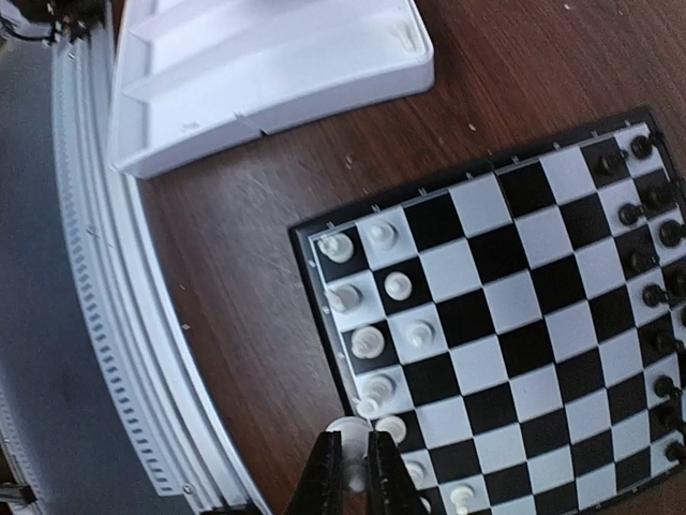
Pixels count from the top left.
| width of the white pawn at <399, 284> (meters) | 0.018 |
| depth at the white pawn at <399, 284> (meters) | 0.220 |
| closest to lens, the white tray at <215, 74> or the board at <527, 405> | board |
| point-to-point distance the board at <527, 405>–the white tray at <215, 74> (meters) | 0.355 |
